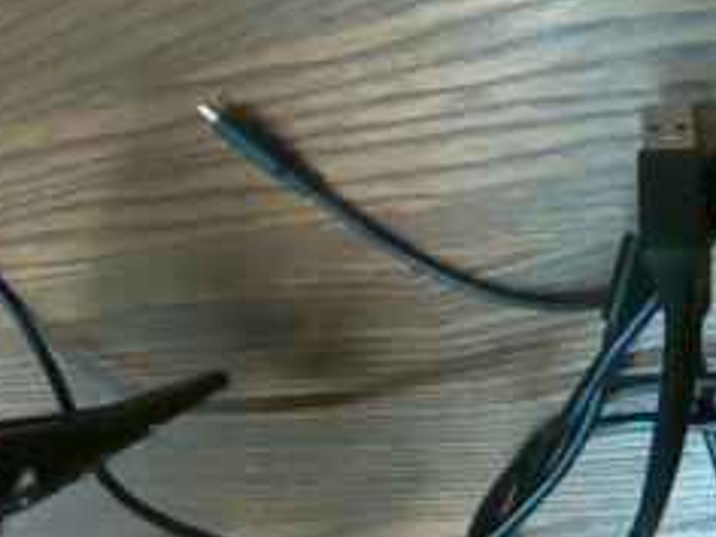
- Need depth of pixel (241, 447) from the camera.
- 14.1 inches.
- Report the depth value at pixel (496, 19).
- 9.7 inches.
- How far away from the viewer does pixel (605, 43) sit?
- 9.3 inches.
